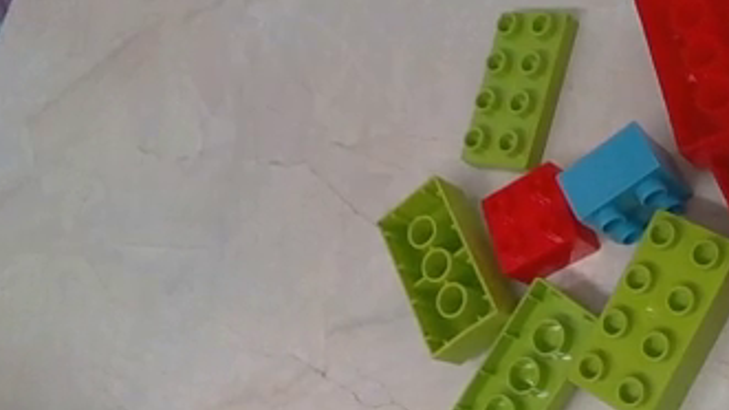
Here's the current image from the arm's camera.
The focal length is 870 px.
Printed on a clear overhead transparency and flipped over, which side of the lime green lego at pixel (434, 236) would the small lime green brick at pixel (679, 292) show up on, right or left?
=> left
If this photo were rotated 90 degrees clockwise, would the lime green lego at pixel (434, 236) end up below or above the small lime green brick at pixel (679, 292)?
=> above
